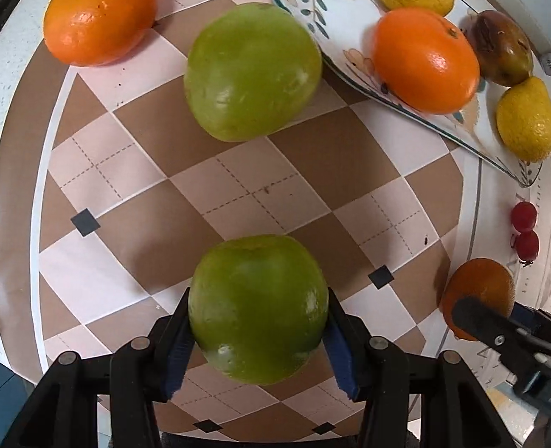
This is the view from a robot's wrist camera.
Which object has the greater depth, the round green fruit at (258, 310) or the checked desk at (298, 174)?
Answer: I think the checked desk.
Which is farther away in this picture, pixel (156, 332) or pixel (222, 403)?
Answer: My answer is pixel (222, 403).
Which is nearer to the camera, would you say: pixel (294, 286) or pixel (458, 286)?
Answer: Pixel (294, 286), I think.
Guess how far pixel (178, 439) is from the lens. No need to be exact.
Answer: Approximately 12cm.
